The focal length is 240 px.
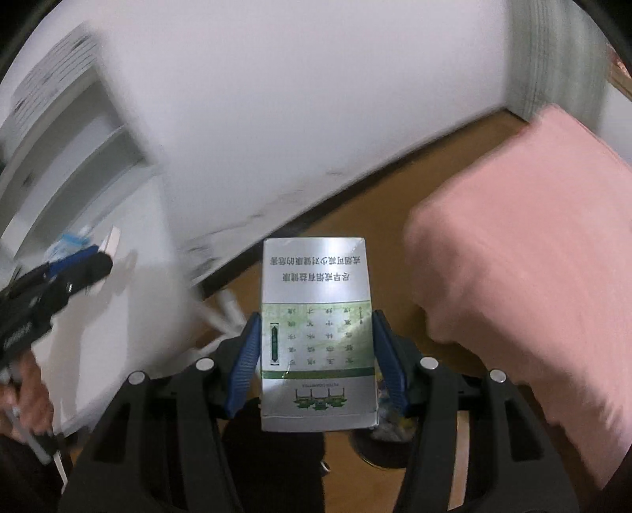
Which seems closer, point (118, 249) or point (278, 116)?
point (118, 249)

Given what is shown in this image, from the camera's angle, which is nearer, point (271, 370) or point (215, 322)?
point (271, 370)

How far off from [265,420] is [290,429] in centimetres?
1.3

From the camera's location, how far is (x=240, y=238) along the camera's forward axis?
0.921 meters

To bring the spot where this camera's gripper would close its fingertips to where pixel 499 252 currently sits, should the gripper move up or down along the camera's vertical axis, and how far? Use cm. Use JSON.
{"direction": "up", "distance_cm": 5.0}

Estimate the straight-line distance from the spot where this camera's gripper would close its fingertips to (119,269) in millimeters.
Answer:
274

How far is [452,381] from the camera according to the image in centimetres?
6.4

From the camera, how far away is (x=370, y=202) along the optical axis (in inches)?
44.18

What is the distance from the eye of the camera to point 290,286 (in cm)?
11.9

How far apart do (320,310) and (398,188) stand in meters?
1.166

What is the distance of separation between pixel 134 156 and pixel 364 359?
696mm

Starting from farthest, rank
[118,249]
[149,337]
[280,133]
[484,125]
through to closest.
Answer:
[484,125]
[280,133]
[118,249]
[149,337]

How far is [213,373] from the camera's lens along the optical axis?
74 millimetres

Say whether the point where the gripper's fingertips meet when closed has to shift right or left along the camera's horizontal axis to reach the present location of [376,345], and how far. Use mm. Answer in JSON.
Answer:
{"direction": "right", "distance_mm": 27}

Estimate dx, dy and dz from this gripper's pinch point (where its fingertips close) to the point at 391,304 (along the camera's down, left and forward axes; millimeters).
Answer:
(121, -260, 684)

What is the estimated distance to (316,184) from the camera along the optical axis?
0.983 metres

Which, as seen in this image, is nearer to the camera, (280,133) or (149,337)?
(149,337)

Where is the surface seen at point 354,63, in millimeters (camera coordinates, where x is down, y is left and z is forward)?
(-725, -139, 676)

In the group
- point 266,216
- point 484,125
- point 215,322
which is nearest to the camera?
point 215,322

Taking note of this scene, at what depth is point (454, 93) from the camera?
3.507 feet

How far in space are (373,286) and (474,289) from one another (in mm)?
491

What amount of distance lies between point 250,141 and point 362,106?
19.24 inches

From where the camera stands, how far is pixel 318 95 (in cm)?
70.8

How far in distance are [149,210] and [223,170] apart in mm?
472

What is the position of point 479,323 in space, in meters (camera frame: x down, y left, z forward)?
(0.123, -0.311, 0.377)

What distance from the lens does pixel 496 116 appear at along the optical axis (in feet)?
5.059

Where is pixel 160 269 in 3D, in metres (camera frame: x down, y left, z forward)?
(0.011, 0.161, 0.212)
